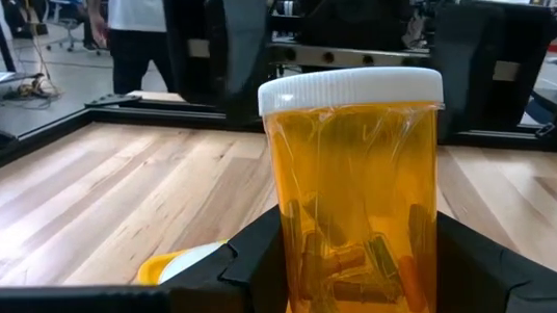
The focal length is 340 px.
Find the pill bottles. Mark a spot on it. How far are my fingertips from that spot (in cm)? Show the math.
Where the fingertips would meet: at (359, 222), depth ≈ 11.0 cm
Pill bottles: at (352, 192), depth ≈ 7.5 cm
Forward = object depth − fingertip depth = 7.5 − 11.0 = -3.5 cm
Right of the fingertips ≈ -0.5 cm
Down from the fingertips ≈ -1.2 cm
Total distance = √(forward² + right² + down²) = √((-3.5)² + (-0.5)² + (-1.2)²) = 3.7 cm
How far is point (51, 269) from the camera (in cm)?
24.4
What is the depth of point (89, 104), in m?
0.522
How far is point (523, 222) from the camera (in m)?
0.337
